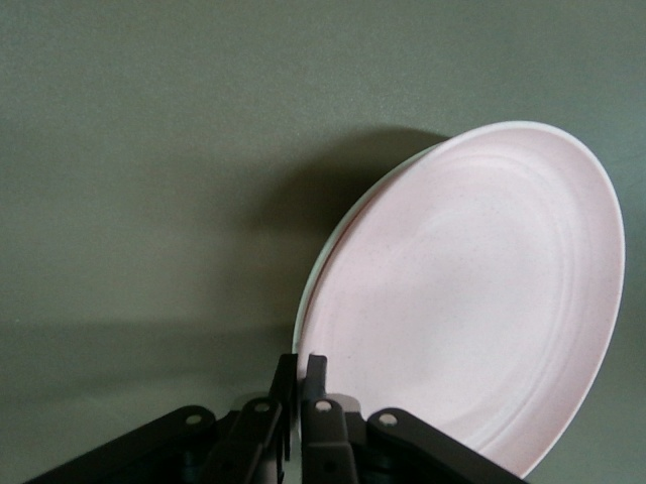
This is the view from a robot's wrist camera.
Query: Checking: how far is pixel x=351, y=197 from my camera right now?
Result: 180 mm
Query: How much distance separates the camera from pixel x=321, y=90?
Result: 163 mm
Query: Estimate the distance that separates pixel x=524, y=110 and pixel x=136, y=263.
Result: 202 mm
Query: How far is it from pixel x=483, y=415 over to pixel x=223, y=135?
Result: 196 mm
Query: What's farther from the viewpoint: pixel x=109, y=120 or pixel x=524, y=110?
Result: Pixel x=524, y=110
